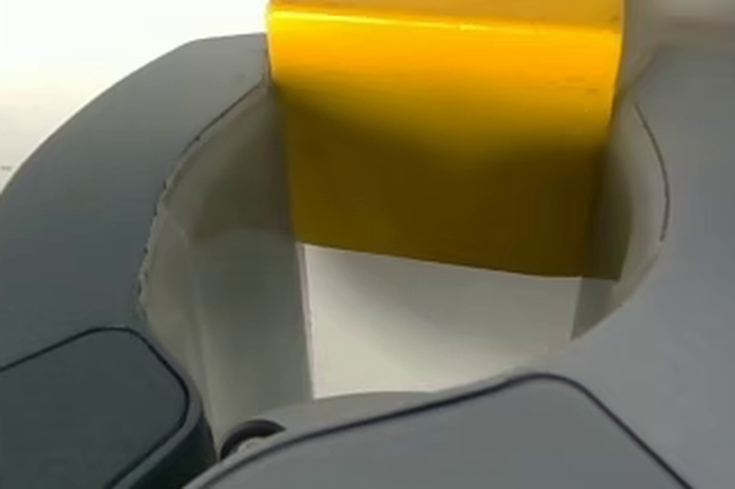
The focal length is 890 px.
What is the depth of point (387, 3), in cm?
9.9
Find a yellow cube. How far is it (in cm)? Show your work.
Position in the image: (447, 5)
Edges: (271, 53), (616, 82)
Size in pixels = √((616 − 271)² + (82 − 53)²) = 346 px
Physical size ≈ 3.9 cm
Distance from the camera = focal length × physical size ÷ size in pixels = 890 × 3.9 ÷ 346 = 10.0 cm
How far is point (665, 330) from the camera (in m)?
0.065
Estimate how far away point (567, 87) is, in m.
0.096
